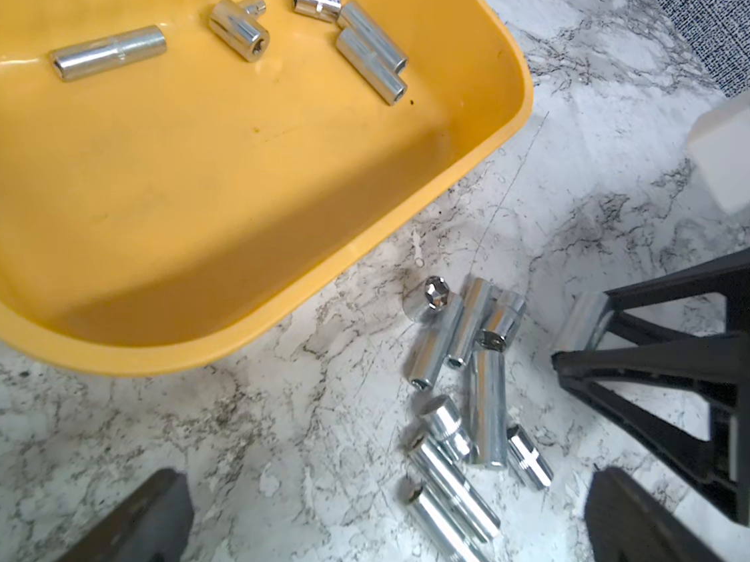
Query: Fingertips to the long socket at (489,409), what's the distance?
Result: 11.4 centimeters
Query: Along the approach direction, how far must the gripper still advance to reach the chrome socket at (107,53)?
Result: 13.6 centimeters
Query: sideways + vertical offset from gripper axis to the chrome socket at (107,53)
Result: 11.4 centimeters left, 6.6 centimeters up
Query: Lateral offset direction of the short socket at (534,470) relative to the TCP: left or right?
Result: Right
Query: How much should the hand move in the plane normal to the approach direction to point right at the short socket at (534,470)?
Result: 6.9 centimeters right, 9.2 centimeters down
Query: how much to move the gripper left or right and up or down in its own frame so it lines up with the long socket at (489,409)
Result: 4.7 centimeters right, 6.5 centimeters down
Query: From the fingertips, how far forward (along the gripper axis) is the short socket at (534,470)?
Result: 7.3 centimeters
